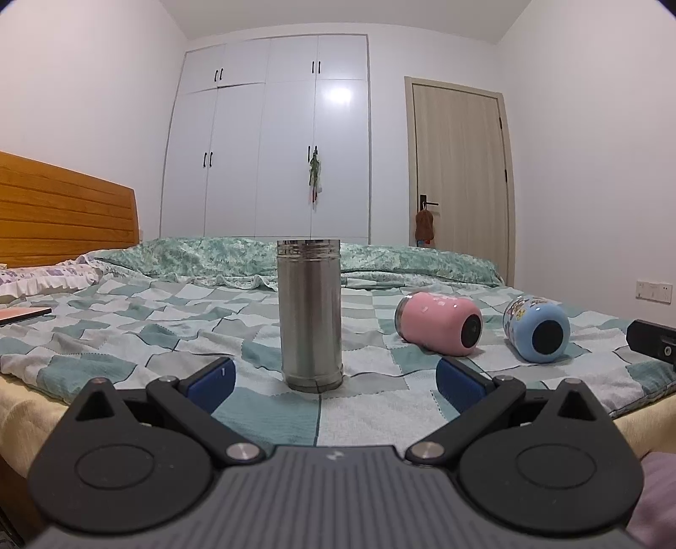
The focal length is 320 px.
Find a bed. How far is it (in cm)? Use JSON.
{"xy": [127, 338], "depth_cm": 35.1}
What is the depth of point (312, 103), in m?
2.22
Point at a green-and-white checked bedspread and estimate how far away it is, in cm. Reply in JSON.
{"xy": [359, 418], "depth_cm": 22.9}
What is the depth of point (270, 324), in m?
0.55
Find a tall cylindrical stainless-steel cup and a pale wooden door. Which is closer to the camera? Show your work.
Tall cylindrical stainless-steel cup: at (309, 315), depth ≈ 29.1 cm
Pale wooden door: at (459, 169), depth ≈ 225.3 cm
Depths: 29.1 < 225.3
Answer: tall cylindrical stainless-steel cup
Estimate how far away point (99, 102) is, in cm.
130.0
